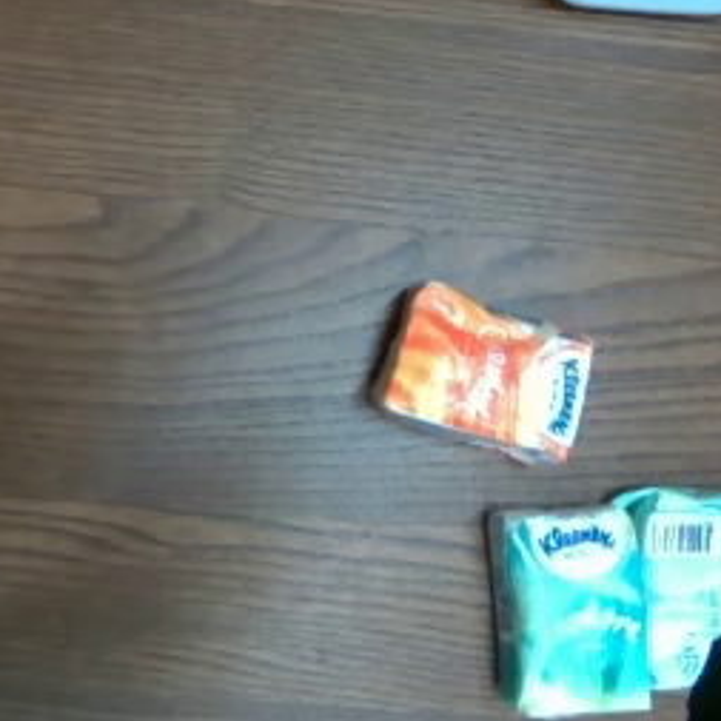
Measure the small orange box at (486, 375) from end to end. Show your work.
True size: about 7.4 cm
Edge pixels: (396, 341), (580, 411)
Size in pixels = sqrt((580 - 396)^2 + (411 - 341)^2) = 197 px
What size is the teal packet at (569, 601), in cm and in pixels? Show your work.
True size: about 7.5 cm
Edge pixels: (562, 512), (578, 714)
Size in pixels = sqrt((578 - 562)^2 + (714 - 512)^2) = 203 px
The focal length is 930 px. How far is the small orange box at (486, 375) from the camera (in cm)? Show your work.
Depth = focal length * true size / size in pixels = 930 * 7.4 / 197 = 34.9 cm
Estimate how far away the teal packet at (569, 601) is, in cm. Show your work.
Depth = focal length * true size / size in pixels = 930 * 7.5 / 203 = 34.4 cm
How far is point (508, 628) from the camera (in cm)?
35.5
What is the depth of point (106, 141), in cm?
37.8
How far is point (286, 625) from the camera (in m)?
0.37
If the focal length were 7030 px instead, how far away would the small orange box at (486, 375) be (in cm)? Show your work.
Depth = focal length * true size / size in pixels = 7030 * 7.4 / 197 = 264.1 cm
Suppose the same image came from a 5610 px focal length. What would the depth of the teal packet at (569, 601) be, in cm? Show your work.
Depth = focal length * true size / size in pixels = 5610 * 7.5 / 203 = 207.3 cm
